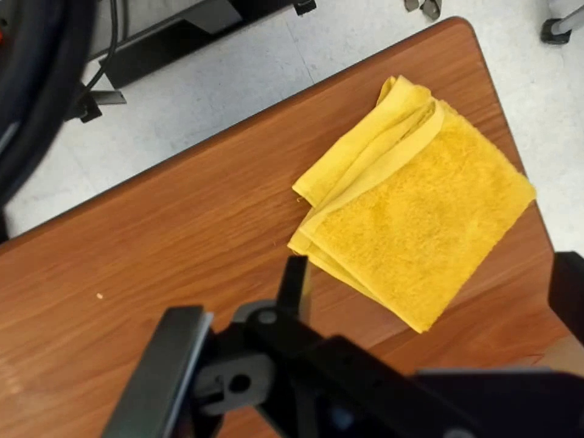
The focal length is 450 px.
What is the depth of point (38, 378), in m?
0.43
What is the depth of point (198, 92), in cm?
102.9
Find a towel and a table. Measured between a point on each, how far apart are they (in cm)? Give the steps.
Towel: at (423, 213), depth ≈ 41.1 cm
Table: at (166, 231), depth ≈ 39.9 cm
Gap across the image ≈ 23.2 cm
Depth gap = 41.1 - 39.9 = 1.2 cm
Total distance = sqrt(gap across the image^2 + depth gap^2) = sqrt(23.2^2 + 1.2^2) = 23.2 cm
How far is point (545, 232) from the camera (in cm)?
43.9
